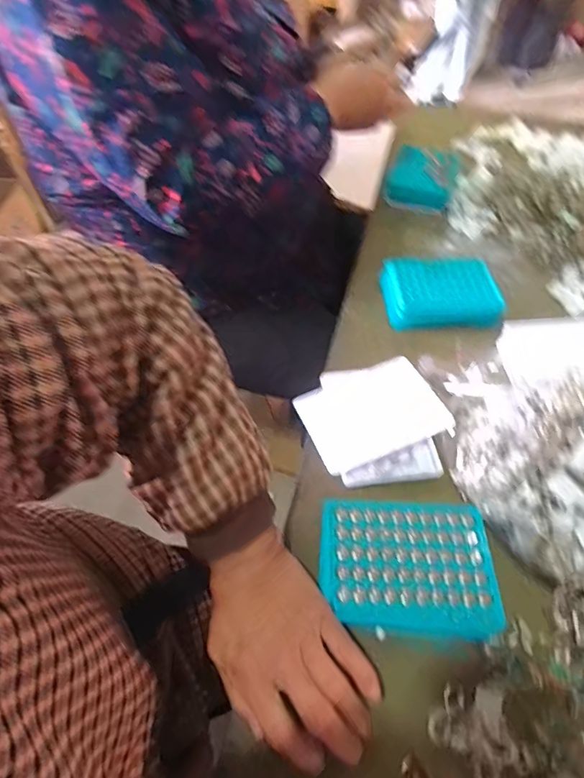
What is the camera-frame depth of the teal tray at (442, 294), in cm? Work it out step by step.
Edge pixels: (381, 296), (501, 292)
Real span parallel to the image plane ≈ 15.0 cm
Span in pixels = √((501 - 381)² + (296 - 292)²) = 120 px
Focal length ≈ 480 px
Distance from the camera = focal length × real span / span in pixels = 480 × 15.0 / 120 = 60.0 cm
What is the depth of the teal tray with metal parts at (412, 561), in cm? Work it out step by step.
Edge pixels: (318, 569), (495, 569)
Real span parallel to the image plane ≈ 14.3 cm
Span in pixels = 495 - 318 = 177 px
Distance from the camera = focal length × real span / span in pixels = 480 × 14.3 / 177 = 38.8 cm
